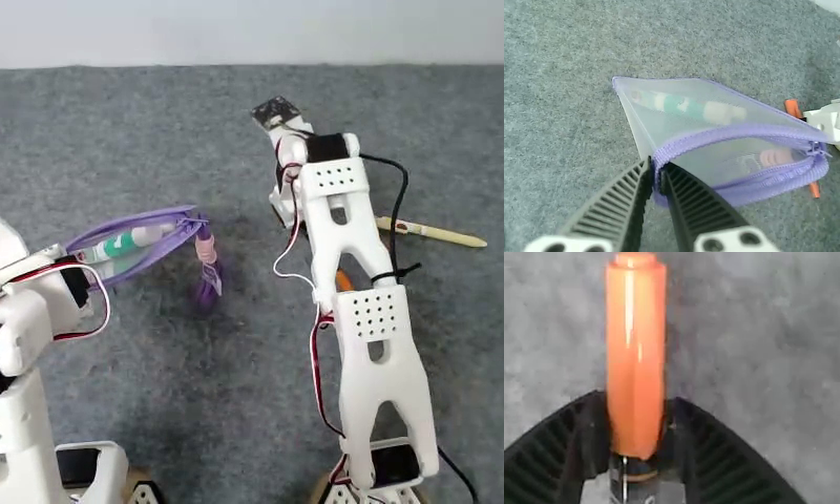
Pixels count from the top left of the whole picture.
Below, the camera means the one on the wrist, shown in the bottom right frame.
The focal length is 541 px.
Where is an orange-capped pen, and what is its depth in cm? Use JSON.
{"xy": [634, 343], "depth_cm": 10.7}
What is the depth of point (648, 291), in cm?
10.4
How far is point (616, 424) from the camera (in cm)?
11.4
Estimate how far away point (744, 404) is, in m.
0.134
